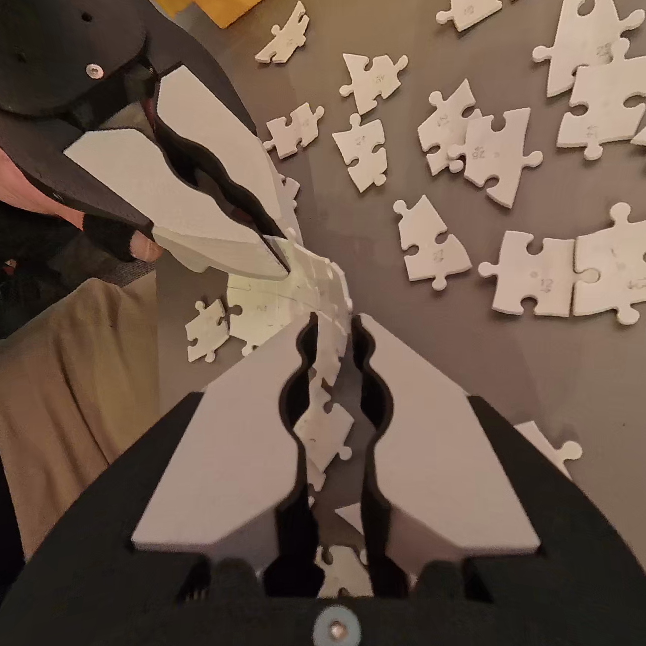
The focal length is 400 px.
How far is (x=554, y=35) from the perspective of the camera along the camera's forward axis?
169 mm

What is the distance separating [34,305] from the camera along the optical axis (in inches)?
72.19

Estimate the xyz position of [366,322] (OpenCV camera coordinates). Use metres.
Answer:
(0.014, 0.001, 0.126)

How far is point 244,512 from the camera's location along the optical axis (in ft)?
0.21

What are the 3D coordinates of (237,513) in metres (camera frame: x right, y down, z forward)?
(-0.014, 0.033, 0.066)

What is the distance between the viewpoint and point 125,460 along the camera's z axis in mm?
76

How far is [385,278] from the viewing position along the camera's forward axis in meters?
0.18

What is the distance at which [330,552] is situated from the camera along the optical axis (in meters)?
0.15

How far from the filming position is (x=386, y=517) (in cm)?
6.8

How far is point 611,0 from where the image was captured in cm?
15.7

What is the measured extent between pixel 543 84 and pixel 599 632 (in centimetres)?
18.6

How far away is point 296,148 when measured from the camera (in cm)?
23.3

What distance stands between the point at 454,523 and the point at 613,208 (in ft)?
0.41

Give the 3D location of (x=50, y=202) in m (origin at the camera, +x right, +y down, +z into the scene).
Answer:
(-0.135, -0.058, 0.211)
